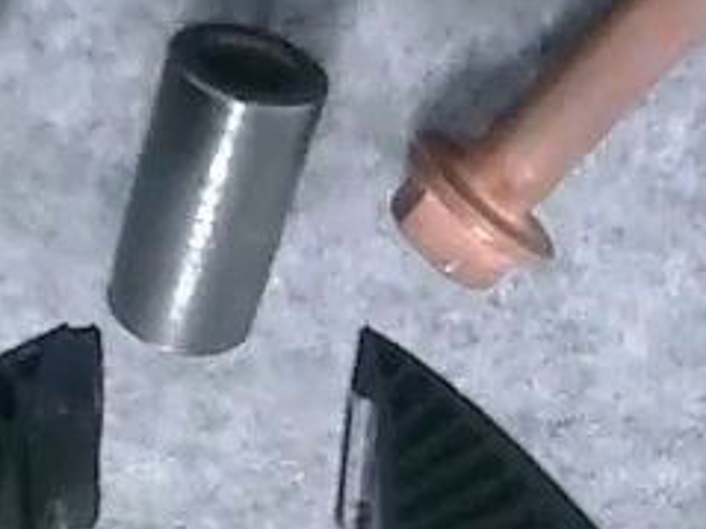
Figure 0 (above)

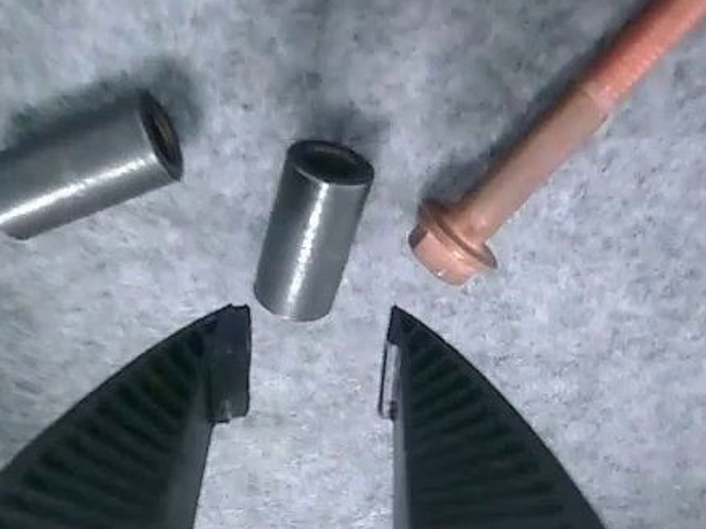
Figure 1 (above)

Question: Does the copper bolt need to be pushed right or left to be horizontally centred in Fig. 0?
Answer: left

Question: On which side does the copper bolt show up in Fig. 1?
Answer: right

